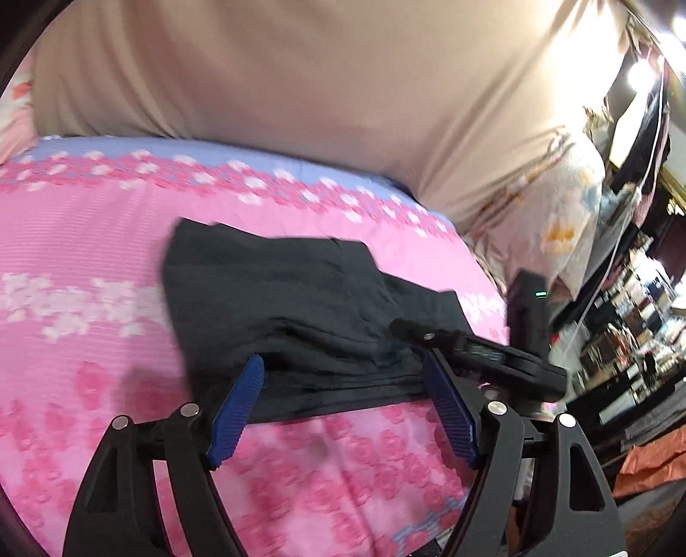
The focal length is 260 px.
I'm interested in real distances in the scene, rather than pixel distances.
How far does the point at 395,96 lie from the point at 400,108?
0.111 ft

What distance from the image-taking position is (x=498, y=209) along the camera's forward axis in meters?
0.68

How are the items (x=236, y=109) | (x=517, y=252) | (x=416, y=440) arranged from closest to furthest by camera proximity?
1. (x=416, y=440)
2. (x=236, y=109)
3. (x=517, y=252)

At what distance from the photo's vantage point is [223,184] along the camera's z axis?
363 mm

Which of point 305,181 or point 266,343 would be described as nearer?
point 266,343

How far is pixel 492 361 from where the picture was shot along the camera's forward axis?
0.17 m

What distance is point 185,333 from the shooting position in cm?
18.7

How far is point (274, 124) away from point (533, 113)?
25.55 inches

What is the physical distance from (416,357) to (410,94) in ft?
1.54

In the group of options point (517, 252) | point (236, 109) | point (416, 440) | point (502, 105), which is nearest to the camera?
point (416, 440)

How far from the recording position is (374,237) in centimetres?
45.7

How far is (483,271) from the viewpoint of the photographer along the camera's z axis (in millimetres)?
679

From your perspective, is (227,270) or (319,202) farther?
(319,202)

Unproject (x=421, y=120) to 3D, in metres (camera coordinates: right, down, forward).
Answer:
(0.164, -0.356, 0.470)

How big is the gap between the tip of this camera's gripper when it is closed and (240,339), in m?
0.11

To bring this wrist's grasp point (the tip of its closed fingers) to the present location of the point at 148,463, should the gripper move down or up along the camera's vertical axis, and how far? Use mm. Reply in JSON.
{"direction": "down", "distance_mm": 25}

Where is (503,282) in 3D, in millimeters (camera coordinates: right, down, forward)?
(466, -13, 676)

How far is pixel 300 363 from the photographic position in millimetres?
206

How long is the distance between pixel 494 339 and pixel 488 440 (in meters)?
0.44

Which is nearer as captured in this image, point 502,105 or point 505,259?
point 502,105

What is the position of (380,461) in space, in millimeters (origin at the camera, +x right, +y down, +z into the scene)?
(32, 151, 192)

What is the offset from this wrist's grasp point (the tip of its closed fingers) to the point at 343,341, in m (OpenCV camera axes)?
(0.000, 0.013, 0.101)

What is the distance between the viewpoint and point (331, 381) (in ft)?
0.71

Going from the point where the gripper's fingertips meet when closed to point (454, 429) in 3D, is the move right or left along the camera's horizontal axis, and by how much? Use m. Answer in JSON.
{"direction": "right", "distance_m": 0.038}

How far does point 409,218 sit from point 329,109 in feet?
1.03

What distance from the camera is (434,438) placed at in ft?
0.76

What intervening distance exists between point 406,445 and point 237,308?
0.657ft
